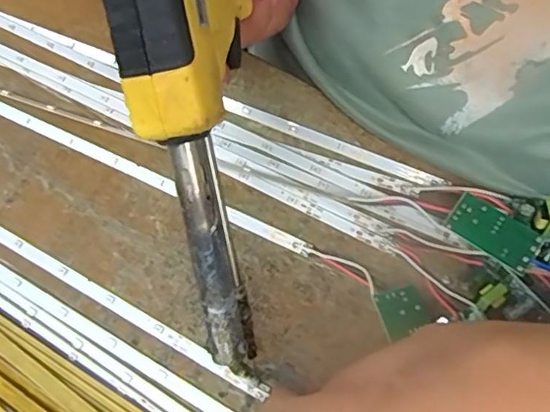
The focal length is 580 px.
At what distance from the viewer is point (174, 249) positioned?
10.37 inches

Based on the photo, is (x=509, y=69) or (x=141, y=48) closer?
(x=141, y=48)

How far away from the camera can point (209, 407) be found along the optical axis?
0.787 feet

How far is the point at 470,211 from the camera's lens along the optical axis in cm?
24.7

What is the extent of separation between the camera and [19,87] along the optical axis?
28.5cm

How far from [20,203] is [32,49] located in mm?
81

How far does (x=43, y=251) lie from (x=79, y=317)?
0.035m

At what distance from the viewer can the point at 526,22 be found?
0.229 meters

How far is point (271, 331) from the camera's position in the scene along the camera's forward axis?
0.827ft

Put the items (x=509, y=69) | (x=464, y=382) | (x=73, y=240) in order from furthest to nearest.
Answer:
(x=73, y=240) > (x=509, y=69) > (x=464, y=382)

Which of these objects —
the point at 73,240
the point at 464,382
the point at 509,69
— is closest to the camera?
the point at 464,382

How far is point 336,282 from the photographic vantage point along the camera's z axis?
260mm

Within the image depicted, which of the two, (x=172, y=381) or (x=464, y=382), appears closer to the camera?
(x=464, y=382)

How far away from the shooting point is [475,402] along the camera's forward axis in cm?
16.2

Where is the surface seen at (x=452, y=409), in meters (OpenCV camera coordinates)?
(0.047, 0.054, 0.162)

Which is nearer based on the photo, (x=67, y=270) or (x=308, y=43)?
(x=67, y=270)

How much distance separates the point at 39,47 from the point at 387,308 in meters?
0.212

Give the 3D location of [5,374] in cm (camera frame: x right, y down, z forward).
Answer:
(-10.8, 6.7, 23.3)

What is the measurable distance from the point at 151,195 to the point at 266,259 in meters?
0.062

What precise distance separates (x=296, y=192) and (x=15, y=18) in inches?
6.94

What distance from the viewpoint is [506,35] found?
233mm

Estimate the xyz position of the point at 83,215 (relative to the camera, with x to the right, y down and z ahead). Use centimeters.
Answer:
(-8.9, 0.4, 26.7)

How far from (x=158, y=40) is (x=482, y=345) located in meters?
0.134
